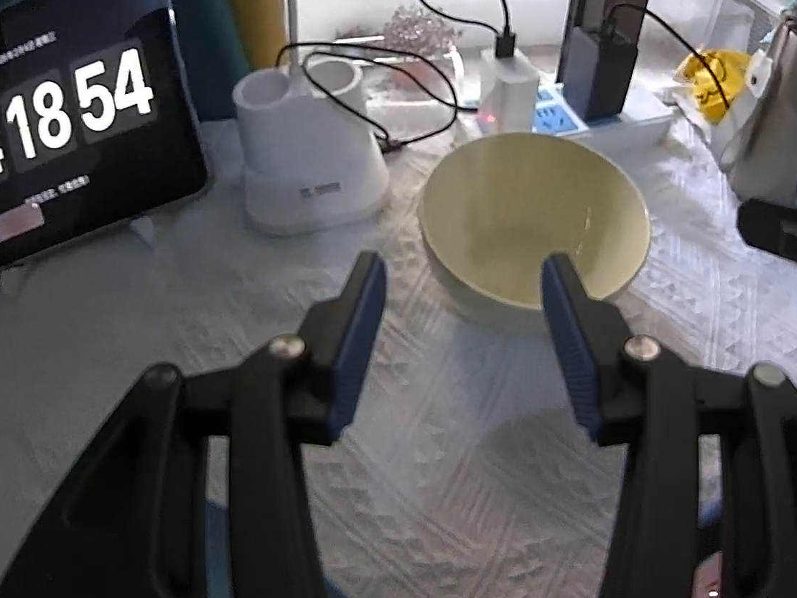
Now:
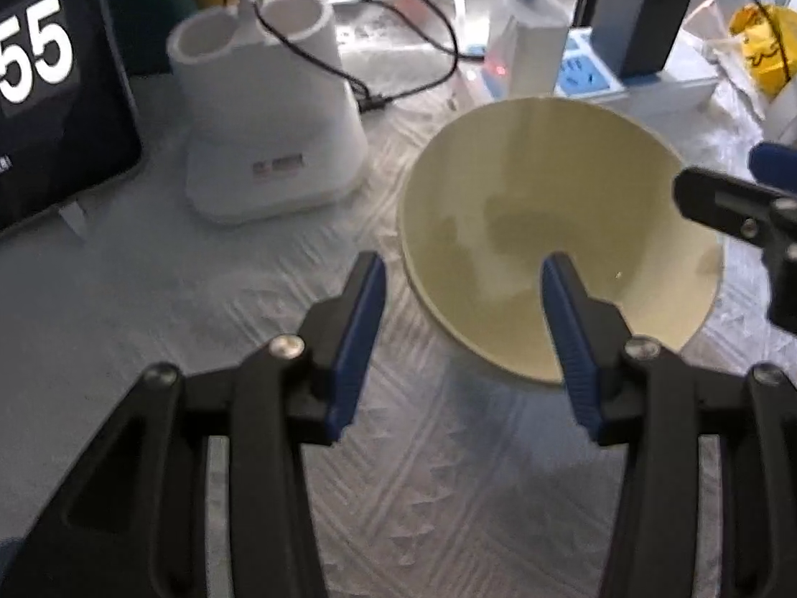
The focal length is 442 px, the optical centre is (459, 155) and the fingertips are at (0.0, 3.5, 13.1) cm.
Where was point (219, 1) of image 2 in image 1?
[273, 61]
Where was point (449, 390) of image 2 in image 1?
[456, 348]
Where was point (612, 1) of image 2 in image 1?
[577, 59]
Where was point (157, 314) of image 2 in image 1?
[221, 302]
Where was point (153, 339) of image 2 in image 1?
[218, 320]
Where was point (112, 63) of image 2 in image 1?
[186, 106]
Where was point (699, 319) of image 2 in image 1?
[624, 283]
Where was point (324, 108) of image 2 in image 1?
[355, 148]
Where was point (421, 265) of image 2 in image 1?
[435, 262]
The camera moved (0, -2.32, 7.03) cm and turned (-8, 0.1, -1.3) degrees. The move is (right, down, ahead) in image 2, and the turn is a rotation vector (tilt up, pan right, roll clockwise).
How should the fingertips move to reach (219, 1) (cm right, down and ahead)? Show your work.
Same point in image 1: (273, 61)
Lens distortion: too large to triangulate
Depth ≈ 22.9 cm
Right of the camera ≈ -14.6 cm
Down from the camera ≈ -9.5 cm
Offset = (right, down, depth) − fingertips = (-14.6, -9.5, 22.9) − (0.0, 3.5, 13.1) = (-14.6, -13.0, 9.8) cm
Between the fingers? no
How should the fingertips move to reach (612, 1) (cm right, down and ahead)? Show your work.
Same point in image 1: (577, 59)
Lens distortion: too large to triangulate
Depth ≈ 23.9 cm
Right of the camera ≈ 9.1 cm
Down from the camera ≈ -9.2 cm
Offset = (right, down, depth) − fingertips = (9.1, -9.2, 23.9) − (0.0, 3.5, 13.1) = (9.1, -12.7, 10.8) cm
Between the fingers? no
